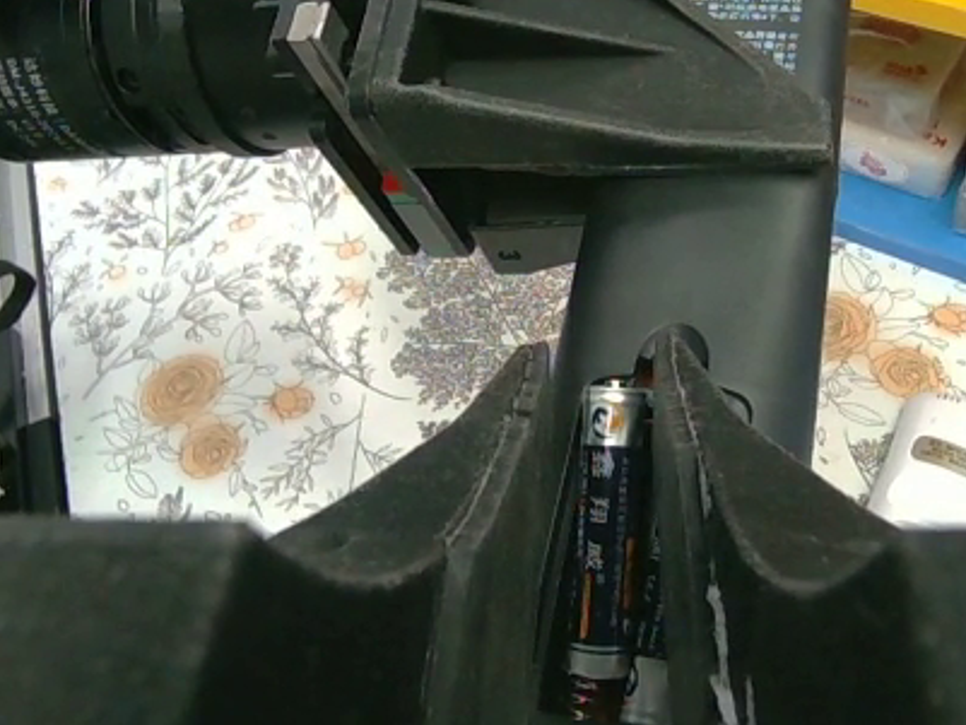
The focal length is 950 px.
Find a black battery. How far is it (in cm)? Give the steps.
Location: (617, 408)
Endpoints: (597, 721), (619, 382)
Apparent size = √((619 − 597)² + (721 − 382)²) = 340 px
Actual size ≈ 4.7 cm
Distance = focal length × actual size ÷ apparent size = 950 × 4.7 ÷ 340 = 13.1 cm
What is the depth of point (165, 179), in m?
0.543
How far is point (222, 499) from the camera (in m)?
0.398
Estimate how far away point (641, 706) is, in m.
0.128
